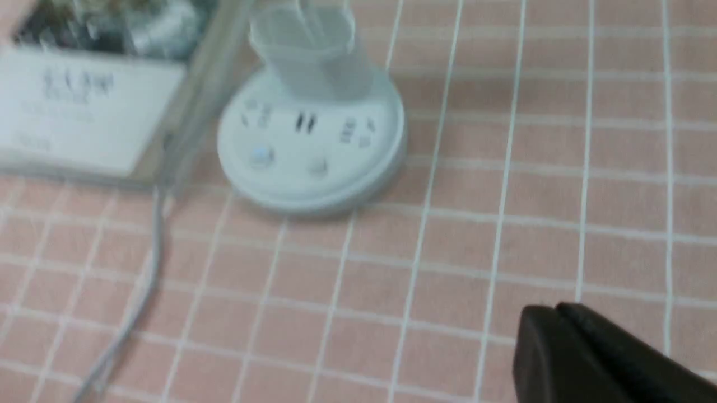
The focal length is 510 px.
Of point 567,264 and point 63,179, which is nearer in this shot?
point 567,264

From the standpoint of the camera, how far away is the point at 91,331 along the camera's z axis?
0.354 meters

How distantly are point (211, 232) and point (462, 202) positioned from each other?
7.04 inches

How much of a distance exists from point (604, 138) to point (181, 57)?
313 millimetres

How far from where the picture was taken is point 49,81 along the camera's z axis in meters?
0.412

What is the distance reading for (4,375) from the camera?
0.356 m

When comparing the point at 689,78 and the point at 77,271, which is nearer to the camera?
the point at 689,78

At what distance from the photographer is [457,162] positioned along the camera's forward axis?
0.350m

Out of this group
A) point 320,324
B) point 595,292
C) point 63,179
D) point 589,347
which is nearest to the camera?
point 589,347

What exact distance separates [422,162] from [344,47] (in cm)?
9.7

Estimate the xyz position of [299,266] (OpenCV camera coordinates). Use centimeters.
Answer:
(-4.7, 3.8, 34.4)

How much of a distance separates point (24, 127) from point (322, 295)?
0.274 meters

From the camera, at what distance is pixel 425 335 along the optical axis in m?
0.313

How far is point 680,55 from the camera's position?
1.140 feet

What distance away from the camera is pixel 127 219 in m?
0.383

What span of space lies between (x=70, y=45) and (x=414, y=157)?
30.5 cm

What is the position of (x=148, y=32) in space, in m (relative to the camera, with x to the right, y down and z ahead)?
(-0.177, -0.143, 0.409)

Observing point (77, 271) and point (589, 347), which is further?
point (77, 271)

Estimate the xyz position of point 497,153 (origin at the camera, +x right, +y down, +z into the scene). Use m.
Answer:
(0.088, -0.039, 0.346)

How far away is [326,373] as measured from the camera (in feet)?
1.037

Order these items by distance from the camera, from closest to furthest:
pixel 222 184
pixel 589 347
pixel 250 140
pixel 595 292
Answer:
1. pixel 589 347
2. pixel 595 292
3. pixel 250 140
4. pixel 222 184

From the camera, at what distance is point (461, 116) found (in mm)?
363

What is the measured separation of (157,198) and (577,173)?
0.966 ft
